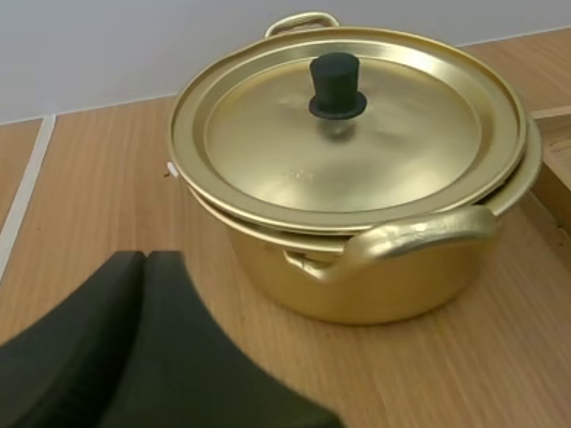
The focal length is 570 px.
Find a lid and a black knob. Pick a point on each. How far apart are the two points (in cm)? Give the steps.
Lid: pixel (330, 130), depth ≈ 26.5 cm
Black knob: pixel (339, 101), depth ≈ 26.7 cm
Difference across the image ≈ 1.4 cm
Depth difference = 26.7 - 26.5 = 0.2 cm
Distance = sqrt(difference across the image^2 + depth difference^2) = sqrt(1.4^2 + 0.2^2) = 1.4 cm
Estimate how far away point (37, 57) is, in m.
0.47
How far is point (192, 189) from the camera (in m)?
0.25
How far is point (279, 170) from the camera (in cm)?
25.5
